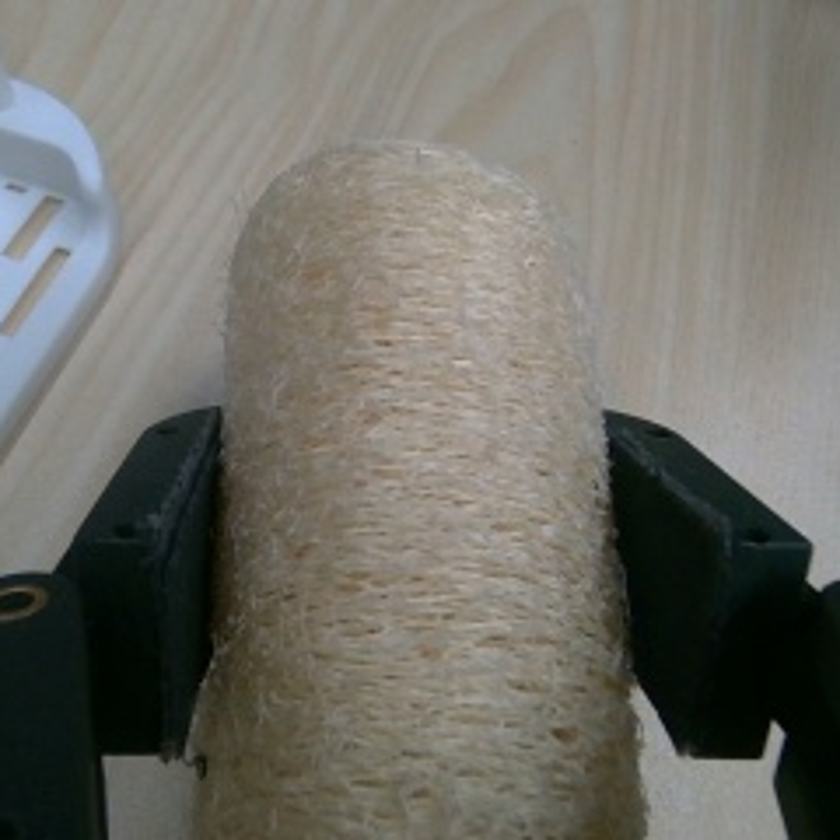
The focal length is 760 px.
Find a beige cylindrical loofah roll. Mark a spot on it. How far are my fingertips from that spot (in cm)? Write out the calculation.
Where the fingertips would meet: at (400, 470), depth: about 11.4 cm
Beige cylindrical loofah roll: at (414, 712), depth: about 5.6 cm
Ahead = object depth - fingertip depth = 5.6 - 11.4 = -5.8 cm
Right of the fingertips: about -0.4 cm
Down from the fingertips: about 1.4 cm
Straight-line distance = sqrt(ahead^2 + right^2 + down^2) = sqrt((-5.8)^2 + (-0.4)^2 + 1.4^2) = 6.0 cm
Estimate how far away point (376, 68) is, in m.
0.18
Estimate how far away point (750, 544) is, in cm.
6.6
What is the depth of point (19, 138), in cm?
15.0
